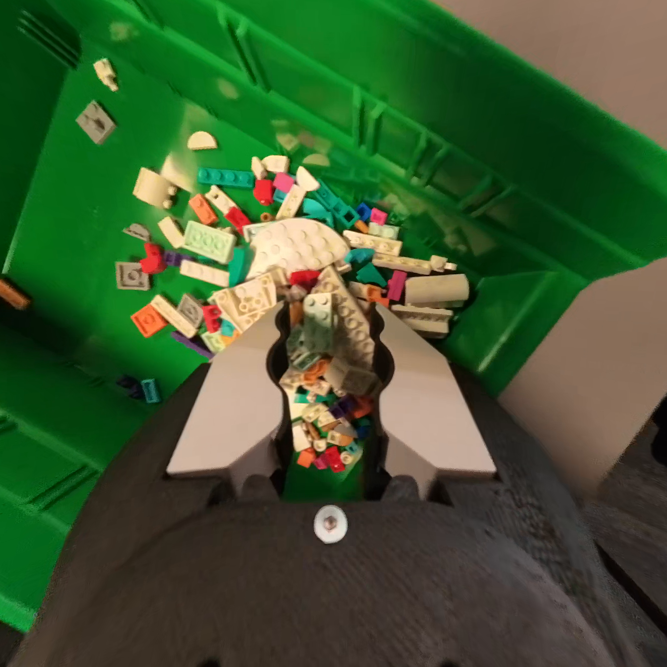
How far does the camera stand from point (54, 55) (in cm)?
14.8

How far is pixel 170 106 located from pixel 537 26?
0.196m

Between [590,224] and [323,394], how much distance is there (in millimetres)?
135

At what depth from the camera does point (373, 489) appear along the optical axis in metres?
0.164

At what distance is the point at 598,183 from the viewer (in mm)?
68

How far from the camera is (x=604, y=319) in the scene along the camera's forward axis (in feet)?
0.521

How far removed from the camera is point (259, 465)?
6.7 centimetres

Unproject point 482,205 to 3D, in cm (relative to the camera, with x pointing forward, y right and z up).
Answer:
(9.9, 5.2, 4.5)

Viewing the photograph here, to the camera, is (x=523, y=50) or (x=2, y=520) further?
(x=523, y=50)

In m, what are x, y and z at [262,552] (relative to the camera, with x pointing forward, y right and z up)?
(0.047, -0.012, -0.036)

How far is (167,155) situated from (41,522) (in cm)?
18.9

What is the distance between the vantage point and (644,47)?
13.7 cm

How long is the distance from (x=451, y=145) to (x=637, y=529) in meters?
1.588

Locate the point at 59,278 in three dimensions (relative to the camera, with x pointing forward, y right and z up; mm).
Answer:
(179, -175, 35)

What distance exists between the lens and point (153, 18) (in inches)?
4.07

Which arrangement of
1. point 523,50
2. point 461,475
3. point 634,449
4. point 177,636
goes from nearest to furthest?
point 177,636
point 461,475
point 523,50
point 634,449

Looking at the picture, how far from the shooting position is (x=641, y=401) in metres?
0.164

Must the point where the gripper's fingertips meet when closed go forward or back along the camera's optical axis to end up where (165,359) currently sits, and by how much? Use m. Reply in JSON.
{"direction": "forward", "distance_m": 0.031}

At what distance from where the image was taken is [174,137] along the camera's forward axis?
15.9 centimetres

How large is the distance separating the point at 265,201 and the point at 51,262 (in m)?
0.145

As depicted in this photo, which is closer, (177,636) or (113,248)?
(177,636)

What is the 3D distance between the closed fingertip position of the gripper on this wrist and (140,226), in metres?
0.125

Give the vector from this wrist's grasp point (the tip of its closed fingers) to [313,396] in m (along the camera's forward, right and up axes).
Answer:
(0.018, -0.012, -0.053)

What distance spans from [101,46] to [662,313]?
0.343 meters

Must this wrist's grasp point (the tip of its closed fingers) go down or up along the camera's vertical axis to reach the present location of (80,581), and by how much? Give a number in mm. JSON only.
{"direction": "down", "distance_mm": 56}

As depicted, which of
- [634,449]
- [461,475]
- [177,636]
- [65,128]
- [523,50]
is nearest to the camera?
[177,636]

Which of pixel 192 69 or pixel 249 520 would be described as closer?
pixel 249 520
